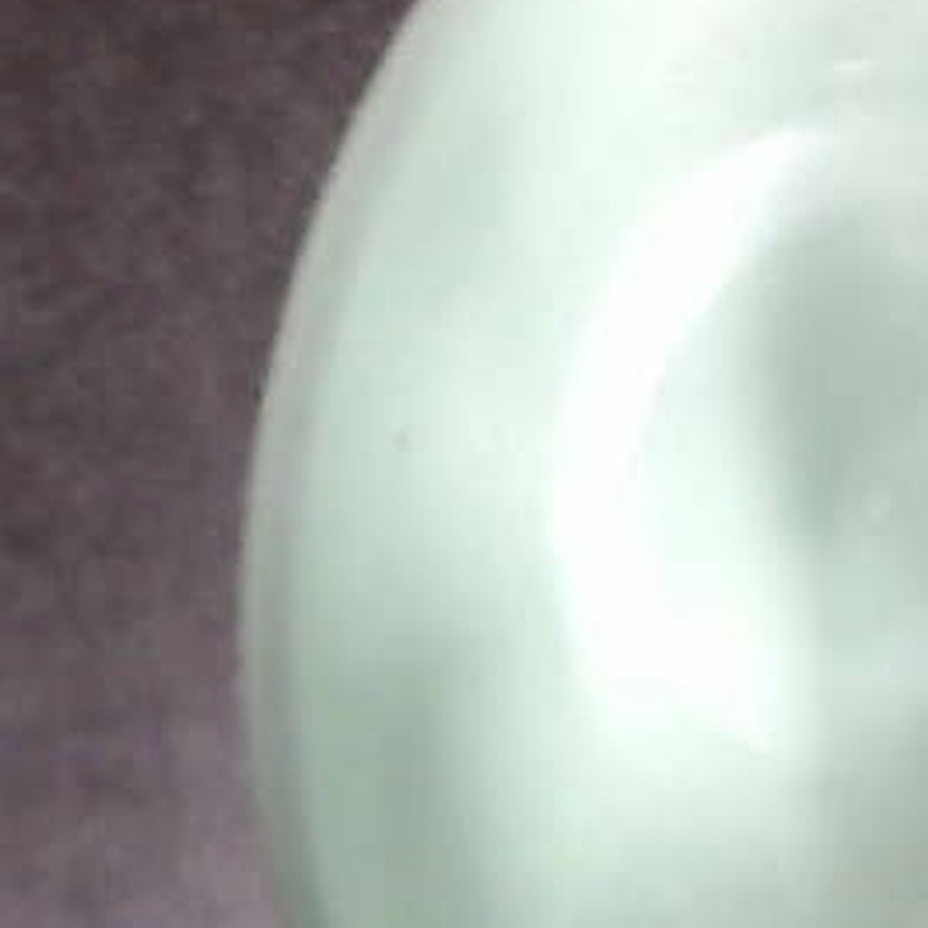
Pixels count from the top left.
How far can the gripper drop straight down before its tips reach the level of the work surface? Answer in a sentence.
The tool tip's height over the work surface is 29 millimeters.
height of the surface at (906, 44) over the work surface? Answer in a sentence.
Measured up from the work surface, the surface at (906, 44) is at 16 millimeters.
